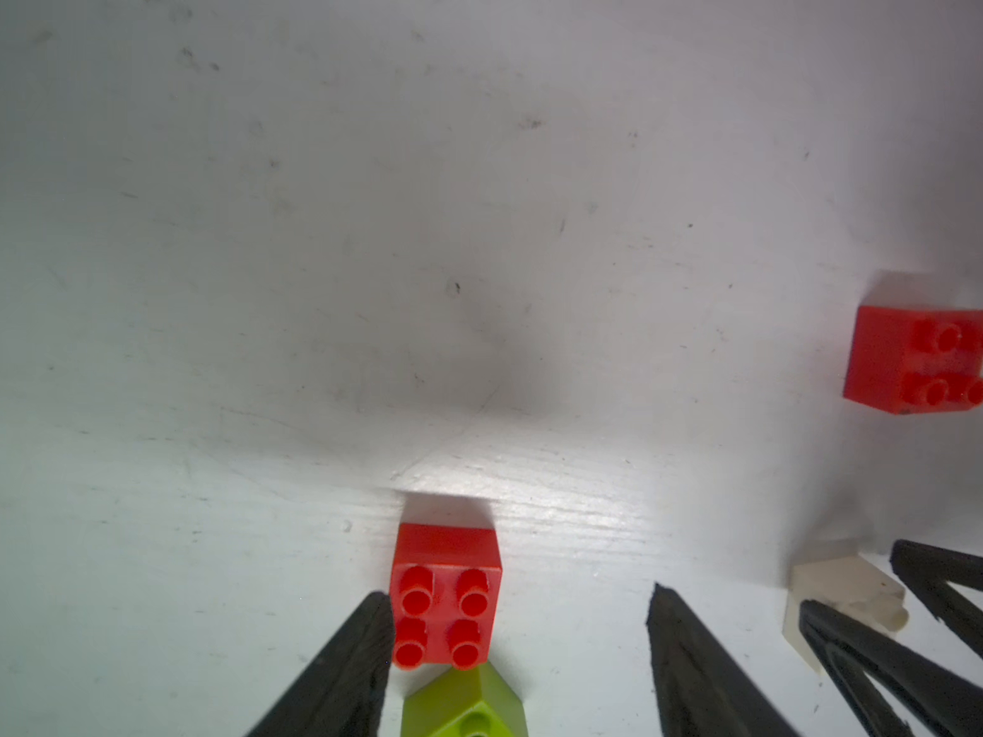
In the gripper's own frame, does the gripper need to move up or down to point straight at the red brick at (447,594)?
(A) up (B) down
B
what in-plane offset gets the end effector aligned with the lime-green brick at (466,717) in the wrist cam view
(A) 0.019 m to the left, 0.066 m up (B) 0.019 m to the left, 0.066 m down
B
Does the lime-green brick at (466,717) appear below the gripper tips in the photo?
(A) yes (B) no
A
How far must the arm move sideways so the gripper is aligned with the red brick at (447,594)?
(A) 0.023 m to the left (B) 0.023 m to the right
A
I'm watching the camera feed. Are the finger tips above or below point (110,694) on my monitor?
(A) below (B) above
B
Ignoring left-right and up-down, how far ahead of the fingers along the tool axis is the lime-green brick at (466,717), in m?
0.012 m
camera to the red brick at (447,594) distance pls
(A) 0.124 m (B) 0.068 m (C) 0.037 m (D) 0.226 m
A
